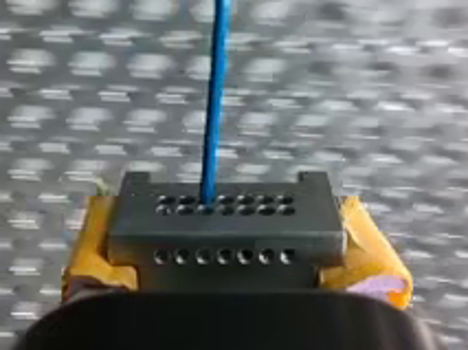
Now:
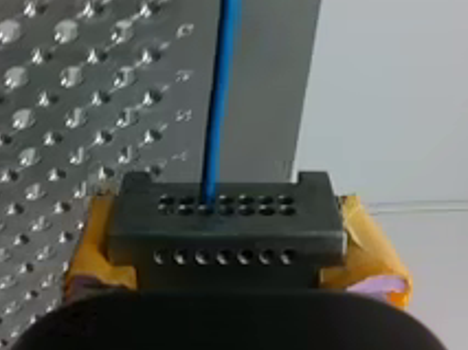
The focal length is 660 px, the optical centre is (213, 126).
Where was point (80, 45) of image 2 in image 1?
out of view
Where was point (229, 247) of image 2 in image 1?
moved
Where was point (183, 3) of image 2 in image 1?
out of view
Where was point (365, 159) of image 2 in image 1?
out of view
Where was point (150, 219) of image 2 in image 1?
on the gripper
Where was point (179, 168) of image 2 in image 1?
out of view
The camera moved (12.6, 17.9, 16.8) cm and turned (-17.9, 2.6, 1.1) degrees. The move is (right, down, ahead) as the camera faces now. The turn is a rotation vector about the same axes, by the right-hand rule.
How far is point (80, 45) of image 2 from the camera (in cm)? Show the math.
In image 1: out of view, so can't triangulate
Depth by eye ≈ 24.3 cm
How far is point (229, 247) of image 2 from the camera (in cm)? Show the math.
In image 1: it moved, so can't triangulate
Depth by eye ≈ 11.2 cm
